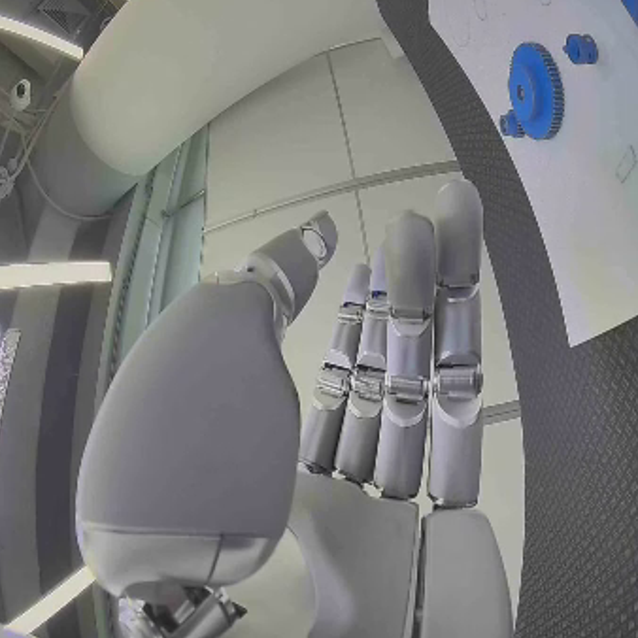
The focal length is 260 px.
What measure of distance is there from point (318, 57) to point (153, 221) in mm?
1677

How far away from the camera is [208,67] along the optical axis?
3.253 feet

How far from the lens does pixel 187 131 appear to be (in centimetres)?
127.5

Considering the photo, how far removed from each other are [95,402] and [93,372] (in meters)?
0.181

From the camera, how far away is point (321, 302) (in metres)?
1.151

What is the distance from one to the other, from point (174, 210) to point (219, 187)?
0.780 meters

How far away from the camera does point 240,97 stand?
3.959 ft

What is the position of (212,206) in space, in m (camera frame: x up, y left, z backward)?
(0.572, 0.657, -1.464)

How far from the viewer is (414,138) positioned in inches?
45.23

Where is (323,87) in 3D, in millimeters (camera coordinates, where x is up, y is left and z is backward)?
(1121, -61, -1336)

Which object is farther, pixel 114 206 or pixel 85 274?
pixel 114 206

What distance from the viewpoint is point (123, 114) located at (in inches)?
39.07

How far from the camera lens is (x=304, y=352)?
3.653 ft

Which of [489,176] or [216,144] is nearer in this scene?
[489,176]

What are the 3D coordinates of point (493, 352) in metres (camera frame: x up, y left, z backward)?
(-0.102, -0.715, -0.927)

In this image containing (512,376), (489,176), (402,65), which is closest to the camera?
(489,176)

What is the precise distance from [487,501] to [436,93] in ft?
3.664

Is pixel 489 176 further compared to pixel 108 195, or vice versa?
pixel 108 195

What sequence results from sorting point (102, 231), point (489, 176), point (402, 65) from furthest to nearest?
point (102, 231) → point (402, 65) → point (489, 176)

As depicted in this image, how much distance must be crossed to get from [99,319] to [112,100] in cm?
117.4

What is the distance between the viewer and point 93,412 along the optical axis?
115.9cm

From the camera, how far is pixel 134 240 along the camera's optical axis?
5.622ft

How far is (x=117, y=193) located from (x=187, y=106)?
0.852 metres
